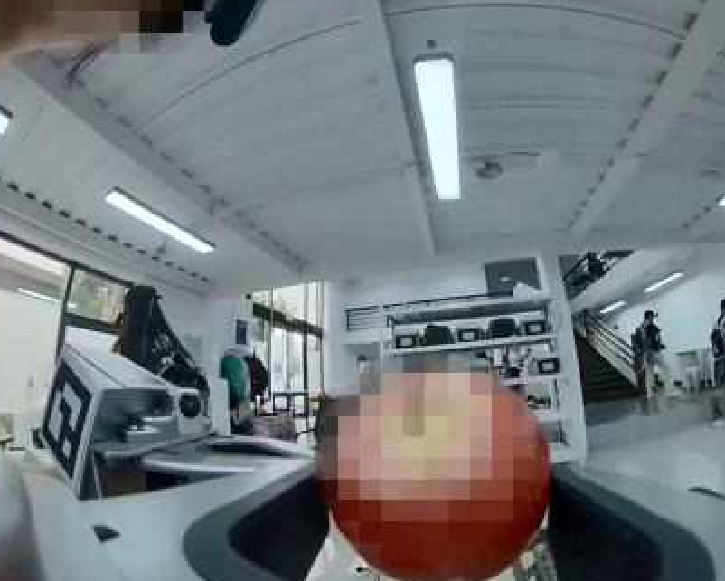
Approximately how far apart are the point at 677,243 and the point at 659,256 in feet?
3.10

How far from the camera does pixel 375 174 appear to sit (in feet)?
7.75

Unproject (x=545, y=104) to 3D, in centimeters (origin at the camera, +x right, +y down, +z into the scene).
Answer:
(117.9, -139.1, 147.1)

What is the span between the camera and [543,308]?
2673 mm

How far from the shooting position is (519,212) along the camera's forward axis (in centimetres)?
269.4

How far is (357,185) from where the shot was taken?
250.6 cm

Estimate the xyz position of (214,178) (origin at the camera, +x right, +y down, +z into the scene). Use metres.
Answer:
(-1.331, -0.987, 2.345)

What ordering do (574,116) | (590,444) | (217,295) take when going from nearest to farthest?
(574,116) → (590,444) → (217,295)

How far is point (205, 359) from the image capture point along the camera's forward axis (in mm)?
4286

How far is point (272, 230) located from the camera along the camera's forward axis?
3.18 metres

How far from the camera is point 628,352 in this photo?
376.3cm

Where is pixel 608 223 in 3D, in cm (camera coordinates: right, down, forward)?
(311.1, -101.7, 260.3)

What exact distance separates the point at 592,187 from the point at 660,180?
844 millimetres

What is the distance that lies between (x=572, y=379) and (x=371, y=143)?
9.827ft

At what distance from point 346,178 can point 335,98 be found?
0.78m

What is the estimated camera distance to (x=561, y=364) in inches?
84.09

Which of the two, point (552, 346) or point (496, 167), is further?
point (552, 346)

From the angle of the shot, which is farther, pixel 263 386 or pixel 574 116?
pixel 263 386

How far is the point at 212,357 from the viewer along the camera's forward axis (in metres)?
4.56

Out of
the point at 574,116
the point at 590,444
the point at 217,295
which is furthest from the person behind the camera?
the point at 217,295

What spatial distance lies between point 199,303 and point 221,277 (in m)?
0.68

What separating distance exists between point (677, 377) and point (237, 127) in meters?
7.23

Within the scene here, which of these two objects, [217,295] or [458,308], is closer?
[458,308]
